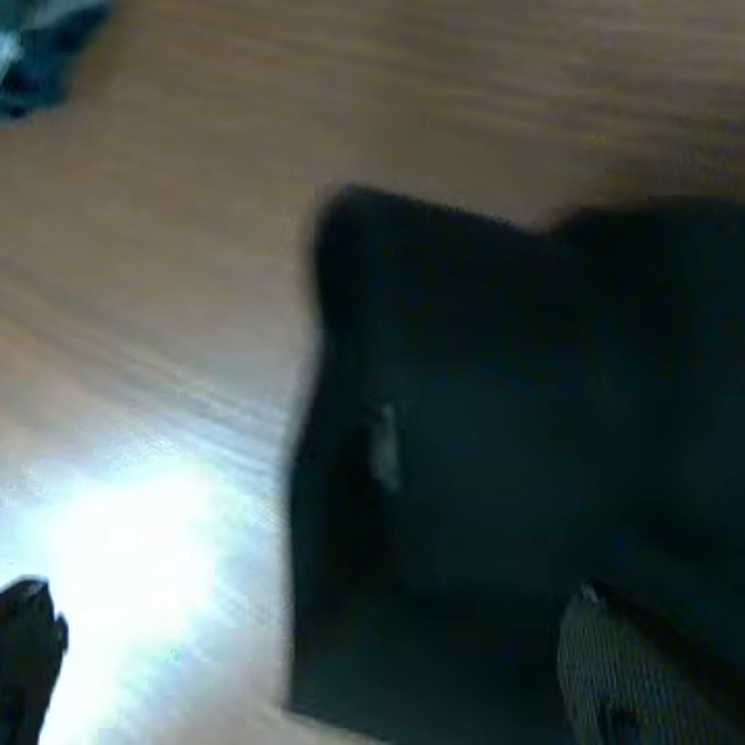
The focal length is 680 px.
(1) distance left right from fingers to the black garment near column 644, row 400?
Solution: 8.1 cm to the right
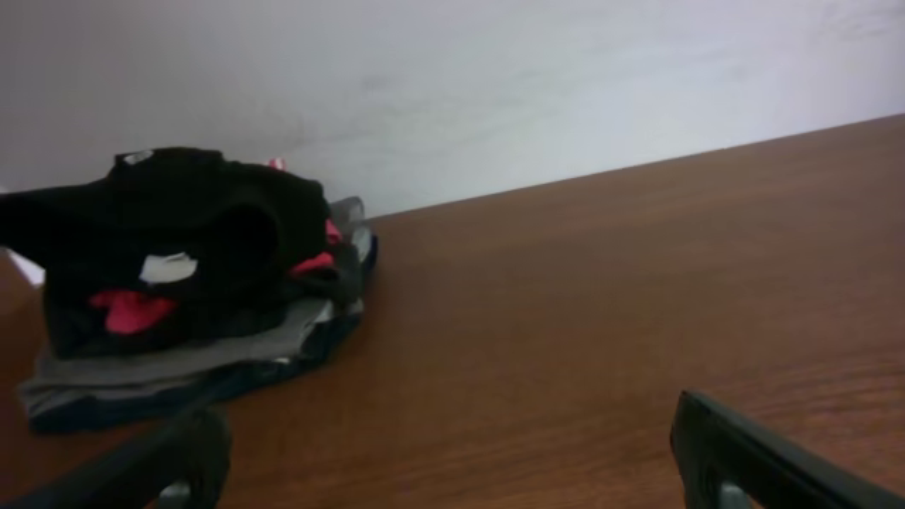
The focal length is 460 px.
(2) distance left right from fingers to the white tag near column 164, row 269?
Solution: 19.0 cm to the left
